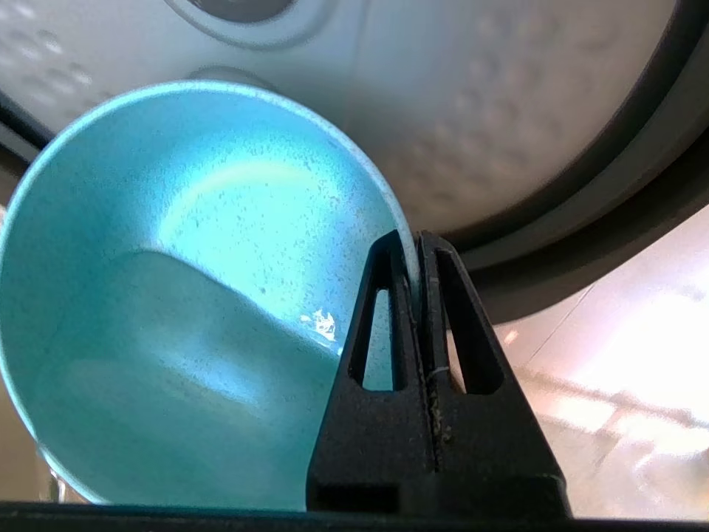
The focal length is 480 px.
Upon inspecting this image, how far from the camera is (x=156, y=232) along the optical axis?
0.588ft

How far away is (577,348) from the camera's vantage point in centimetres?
39.6

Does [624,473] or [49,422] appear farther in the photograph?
[624,473]

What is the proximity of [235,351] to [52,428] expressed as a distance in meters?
0.061

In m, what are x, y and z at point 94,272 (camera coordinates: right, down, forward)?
(-0.092, 0.002, 0.170)

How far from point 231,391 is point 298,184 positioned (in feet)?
0.265

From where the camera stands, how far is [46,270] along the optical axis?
0.505 ft

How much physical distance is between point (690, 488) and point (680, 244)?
0.810 feet

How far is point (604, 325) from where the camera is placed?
1.238ft

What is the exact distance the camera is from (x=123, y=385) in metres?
0.166

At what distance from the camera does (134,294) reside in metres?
0.178

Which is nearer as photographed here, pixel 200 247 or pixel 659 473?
pixel 200 247

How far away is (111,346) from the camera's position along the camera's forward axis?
0.556ft

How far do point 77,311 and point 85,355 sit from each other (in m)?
0.016

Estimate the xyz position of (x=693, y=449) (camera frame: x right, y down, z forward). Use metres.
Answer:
(0.320, 0.174, 0.438)

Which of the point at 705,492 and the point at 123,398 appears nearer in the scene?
the point at 123,398

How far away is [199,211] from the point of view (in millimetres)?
178

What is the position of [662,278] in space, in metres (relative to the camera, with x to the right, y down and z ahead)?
(0.221, 0.009, 0.335)

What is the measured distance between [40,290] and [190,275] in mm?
49

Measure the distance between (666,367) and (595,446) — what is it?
9.6 centimetres

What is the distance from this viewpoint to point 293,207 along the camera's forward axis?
0.169 meters
